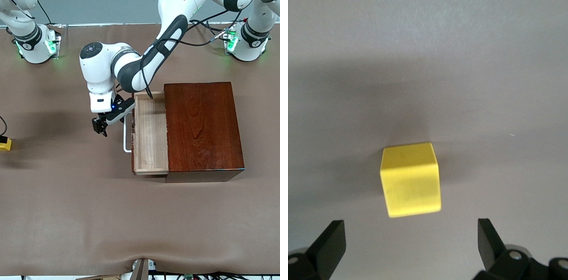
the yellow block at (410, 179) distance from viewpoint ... 7 inches
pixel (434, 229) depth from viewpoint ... 11 inches
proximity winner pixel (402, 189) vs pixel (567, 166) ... Pixel (402, 189)
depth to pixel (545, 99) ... 9 inches
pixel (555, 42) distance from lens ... 8 inches
